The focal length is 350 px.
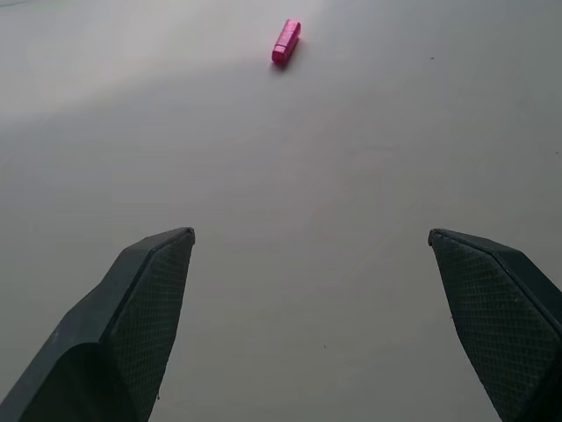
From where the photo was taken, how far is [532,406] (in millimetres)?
61

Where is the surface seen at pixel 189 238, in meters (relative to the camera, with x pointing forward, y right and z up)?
(0.099, -0.026, -0.008)

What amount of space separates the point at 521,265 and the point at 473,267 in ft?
0.04

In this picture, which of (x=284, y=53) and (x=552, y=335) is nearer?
(x=552, y=335)

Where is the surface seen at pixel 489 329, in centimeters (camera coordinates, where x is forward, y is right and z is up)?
(7.4, 4.5, -2.5)

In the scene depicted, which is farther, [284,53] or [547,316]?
[284,53]

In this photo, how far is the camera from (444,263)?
0.313ft

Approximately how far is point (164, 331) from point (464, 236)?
0.254 ft

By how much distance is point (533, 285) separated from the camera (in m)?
0.07

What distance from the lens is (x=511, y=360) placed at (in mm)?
67

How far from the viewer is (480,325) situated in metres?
0.08

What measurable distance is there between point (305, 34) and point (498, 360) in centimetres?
20.1

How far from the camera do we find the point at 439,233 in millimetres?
99

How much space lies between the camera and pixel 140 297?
6.6 cm

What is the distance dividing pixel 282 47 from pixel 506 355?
0.597ft

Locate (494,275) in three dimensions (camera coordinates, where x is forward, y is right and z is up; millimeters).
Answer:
(72, 45, -13)

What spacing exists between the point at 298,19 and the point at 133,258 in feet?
0.66

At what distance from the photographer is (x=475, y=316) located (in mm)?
80

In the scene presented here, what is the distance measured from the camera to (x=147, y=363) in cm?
6.9

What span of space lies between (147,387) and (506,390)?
0.235 ft
